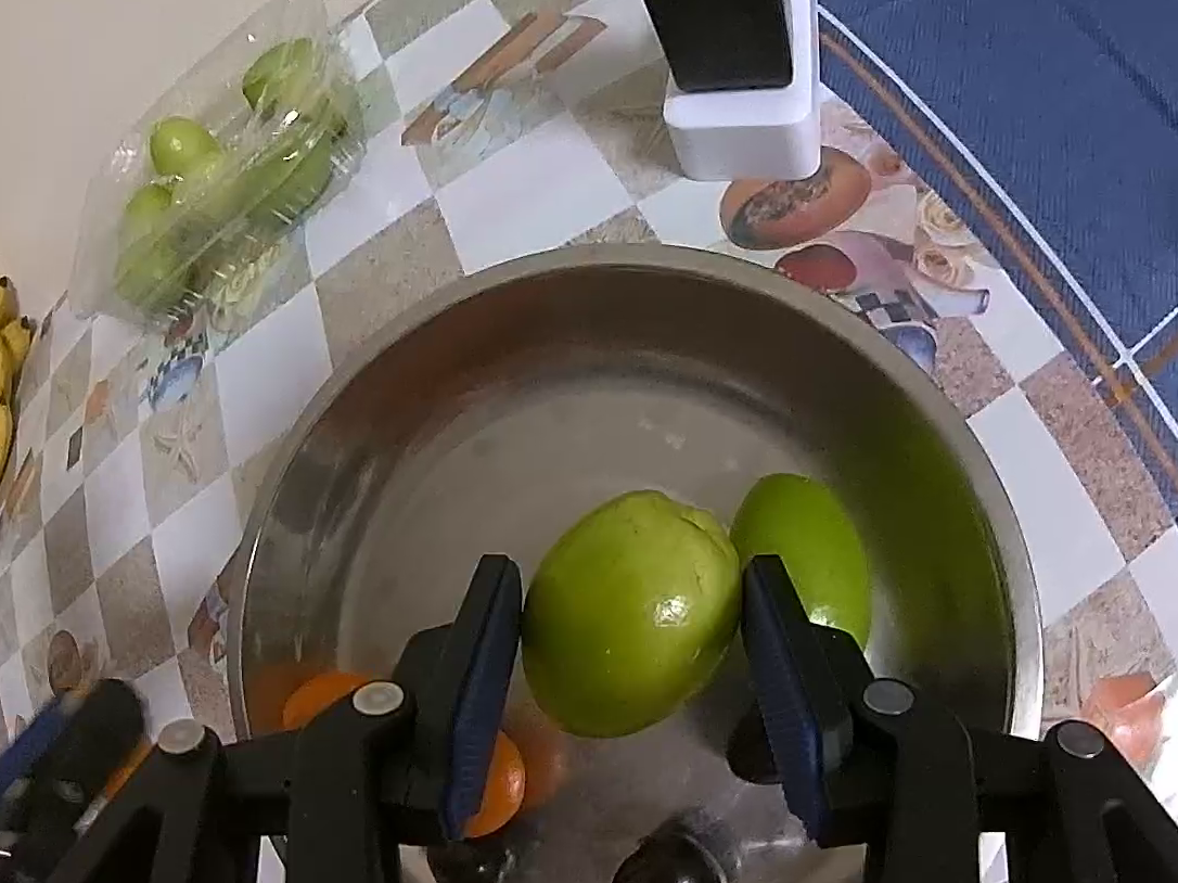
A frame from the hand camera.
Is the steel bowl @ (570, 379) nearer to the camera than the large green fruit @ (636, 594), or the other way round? Going with the large green fruit.
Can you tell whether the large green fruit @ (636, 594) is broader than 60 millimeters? no
